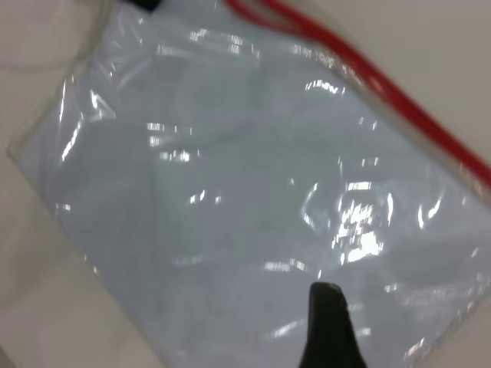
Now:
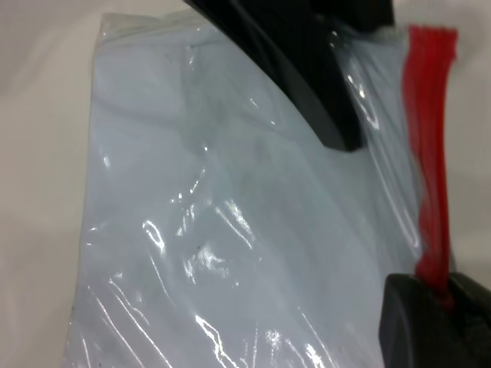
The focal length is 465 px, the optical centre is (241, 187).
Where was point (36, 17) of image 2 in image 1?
out of view
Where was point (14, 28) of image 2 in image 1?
out of view
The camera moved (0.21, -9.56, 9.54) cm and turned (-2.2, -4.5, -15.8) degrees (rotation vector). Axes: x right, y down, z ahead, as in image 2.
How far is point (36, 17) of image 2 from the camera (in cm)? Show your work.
In image 1: out of view, so can't triangulate
Depth ≈ 32.8 cm
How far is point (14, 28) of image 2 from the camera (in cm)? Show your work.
In image 1: out of view, so can't triangulate
Depth ≈ 33.2 cm
